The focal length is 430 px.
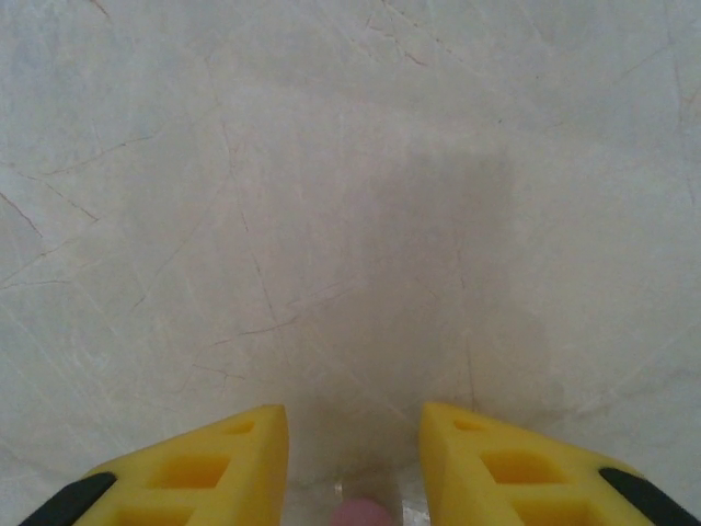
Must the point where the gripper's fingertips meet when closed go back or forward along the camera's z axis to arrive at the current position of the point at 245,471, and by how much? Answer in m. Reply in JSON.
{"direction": "back", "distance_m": 0.029}

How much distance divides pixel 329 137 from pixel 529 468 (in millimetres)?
71

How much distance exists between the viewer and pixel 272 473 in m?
0.079

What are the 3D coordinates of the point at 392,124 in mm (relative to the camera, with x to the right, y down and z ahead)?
(9, -28, 85)

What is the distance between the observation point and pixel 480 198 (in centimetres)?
8.4

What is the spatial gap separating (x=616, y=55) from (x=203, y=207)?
86 mm

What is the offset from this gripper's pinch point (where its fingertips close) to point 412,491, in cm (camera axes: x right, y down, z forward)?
(1.3, 1.5, 0.2)

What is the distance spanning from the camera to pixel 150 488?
60 millimetres

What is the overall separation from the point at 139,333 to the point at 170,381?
0.045 feet

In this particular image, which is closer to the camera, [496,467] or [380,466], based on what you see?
[496,467]

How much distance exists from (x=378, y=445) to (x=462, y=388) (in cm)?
2.3

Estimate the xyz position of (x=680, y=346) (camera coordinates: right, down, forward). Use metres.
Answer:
(0.063, 0.015, 0.080)

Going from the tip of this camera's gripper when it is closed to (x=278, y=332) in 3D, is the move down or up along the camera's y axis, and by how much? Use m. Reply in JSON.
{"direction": "up", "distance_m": 0.020}

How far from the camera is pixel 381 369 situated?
0.092 meters

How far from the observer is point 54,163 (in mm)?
101

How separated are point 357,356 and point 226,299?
32mm

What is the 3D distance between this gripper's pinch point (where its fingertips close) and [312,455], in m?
0.013

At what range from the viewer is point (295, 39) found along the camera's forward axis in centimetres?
8.7

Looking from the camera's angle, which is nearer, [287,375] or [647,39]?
[647,39]

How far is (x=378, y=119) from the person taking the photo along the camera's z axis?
0.085m

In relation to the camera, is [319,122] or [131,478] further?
[319,122]

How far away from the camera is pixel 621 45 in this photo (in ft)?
0.248

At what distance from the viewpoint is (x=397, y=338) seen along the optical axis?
0.090 metres

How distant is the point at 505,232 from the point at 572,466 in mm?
41

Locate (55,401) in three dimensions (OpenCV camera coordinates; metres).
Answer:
(-0.075, 0.036, 0.111)
